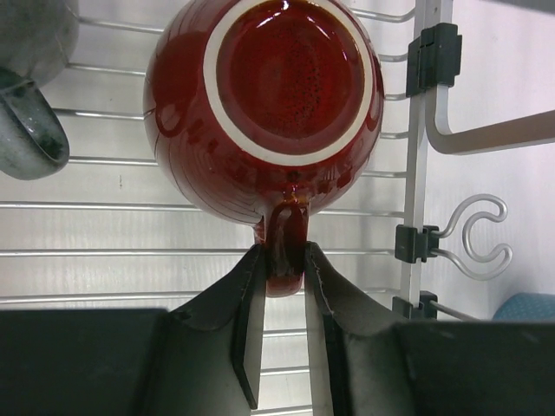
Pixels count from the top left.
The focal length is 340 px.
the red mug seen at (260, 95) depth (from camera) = 117 millimeters
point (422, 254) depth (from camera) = 183 millimeters
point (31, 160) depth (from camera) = 120 millimeters
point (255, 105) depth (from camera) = 117 millimeters
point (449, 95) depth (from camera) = 259 millimeters
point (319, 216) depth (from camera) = 242 millimeters
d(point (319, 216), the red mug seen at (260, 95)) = 137 millimeters
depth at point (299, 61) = 120 millimeters
